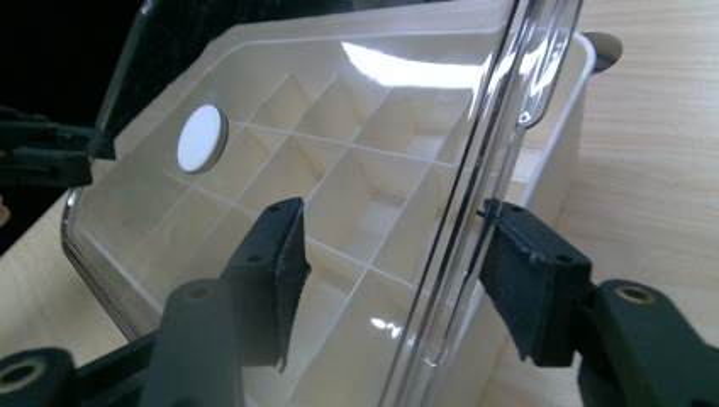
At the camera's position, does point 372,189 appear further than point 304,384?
Yes

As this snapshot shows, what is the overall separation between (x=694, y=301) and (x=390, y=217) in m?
0.15

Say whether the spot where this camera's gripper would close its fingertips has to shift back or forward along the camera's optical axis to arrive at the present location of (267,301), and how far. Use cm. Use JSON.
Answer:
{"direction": "back", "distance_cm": 4.0}

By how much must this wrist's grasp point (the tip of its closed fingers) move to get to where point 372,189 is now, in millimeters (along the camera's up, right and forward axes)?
(16, 0, 136)

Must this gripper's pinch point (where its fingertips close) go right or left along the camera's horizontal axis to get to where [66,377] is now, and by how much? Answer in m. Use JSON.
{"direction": "left", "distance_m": 0.050}

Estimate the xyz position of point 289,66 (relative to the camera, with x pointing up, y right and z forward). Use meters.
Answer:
(0.112, -0.057, 0.303)

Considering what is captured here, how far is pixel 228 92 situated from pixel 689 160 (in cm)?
32.2

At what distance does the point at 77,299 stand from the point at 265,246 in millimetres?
366

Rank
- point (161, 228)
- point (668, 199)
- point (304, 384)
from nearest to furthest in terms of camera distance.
point (304, 384) → point (668, 199) → point (161, 228)

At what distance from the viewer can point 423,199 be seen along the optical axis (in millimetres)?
191

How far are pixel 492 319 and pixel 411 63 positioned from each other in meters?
0.16

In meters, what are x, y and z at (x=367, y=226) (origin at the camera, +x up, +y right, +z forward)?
(-0.015, 0.005, 0.241)

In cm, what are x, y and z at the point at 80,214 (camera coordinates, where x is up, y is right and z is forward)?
(-0.8, -19.7, 25.9)

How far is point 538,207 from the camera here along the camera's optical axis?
0.15 meters

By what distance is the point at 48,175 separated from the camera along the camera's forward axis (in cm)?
24.3

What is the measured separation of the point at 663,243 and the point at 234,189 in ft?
0.89

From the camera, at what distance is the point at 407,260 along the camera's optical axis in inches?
7.54

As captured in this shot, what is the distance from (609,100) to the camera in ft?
0.73

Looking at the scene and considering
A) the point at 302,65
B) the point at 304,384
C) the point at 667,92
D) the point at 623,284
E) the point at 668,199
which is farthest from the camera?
the point at 302,65

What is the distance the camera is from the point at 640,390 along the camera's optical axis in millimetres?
49

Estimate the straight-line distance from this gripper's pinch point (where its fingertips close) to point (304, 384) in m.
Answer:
0.09

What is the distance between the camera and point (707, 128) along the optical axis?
7.42 inches

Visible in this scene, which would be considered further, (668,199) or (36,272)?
(36,272)

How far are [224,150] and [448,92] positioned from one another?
0.17 meters

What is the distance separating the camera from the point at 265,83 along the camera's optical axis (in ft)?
1.10

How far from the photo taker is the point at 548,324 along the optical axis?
71mm
